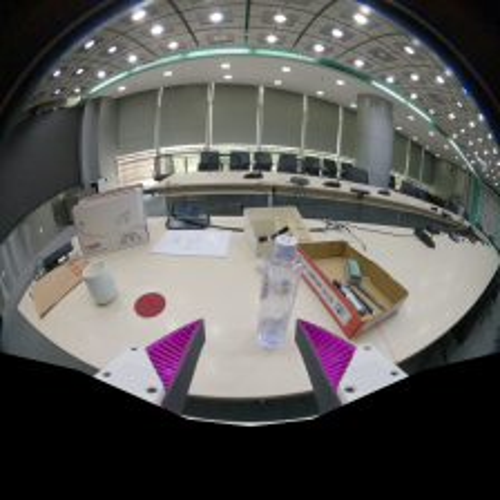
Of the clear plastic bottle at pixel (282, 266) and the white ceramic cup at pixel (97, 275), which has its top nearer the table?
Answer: The white ceramic cup.
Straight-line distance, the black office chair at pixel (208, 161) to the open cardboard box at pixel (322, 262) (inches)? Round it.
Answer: Approximately 176 inches.
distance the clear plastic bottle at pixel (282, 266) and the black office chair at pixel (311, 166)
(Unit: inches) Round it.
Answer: Approximately 221 inches.
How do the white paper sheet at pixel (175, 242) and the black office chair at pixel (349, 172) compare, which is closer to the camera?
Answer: The white paper sheet.
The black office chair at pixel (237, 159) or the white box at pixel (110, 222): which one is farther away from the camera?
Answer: The black office chair.
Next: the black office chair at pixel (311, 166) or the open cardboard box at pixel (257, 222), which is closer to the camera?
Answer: The open cardboard box.
